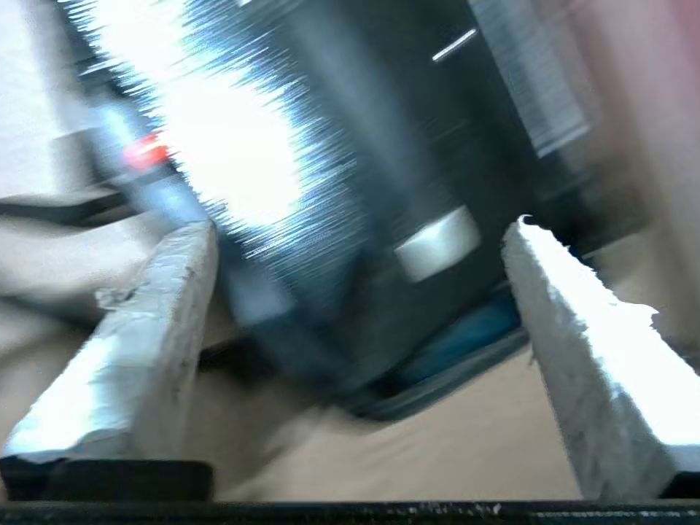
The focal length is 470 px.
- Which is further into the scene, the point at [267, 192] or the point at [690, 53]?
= point at [690, 53]
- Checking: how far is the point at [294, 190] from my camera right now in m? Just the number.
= 0.253
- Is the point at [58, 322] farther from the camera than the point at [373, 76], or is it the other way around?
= point at [58, 322]
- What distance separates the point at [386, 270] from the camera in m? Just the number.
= 0.274
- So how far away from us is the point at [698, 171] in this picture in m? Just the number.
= 0.420
